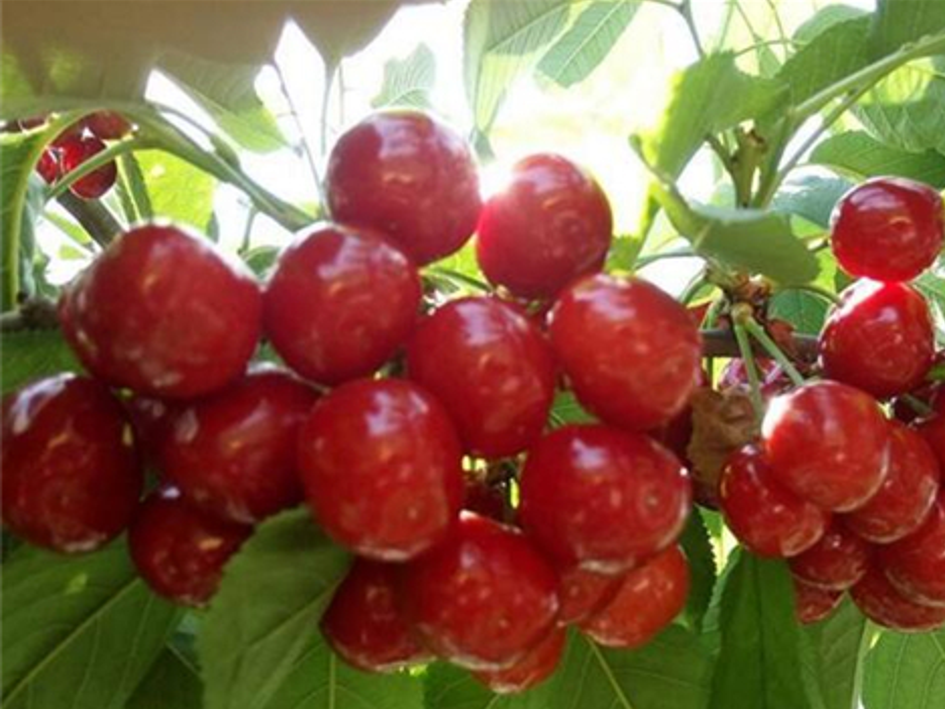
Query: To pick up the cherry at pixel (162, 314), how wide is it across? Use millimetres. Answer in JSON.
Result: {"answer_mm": 25}
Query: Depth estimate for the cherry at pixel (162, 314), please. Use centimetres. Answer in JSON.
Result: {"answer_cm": 27.0}
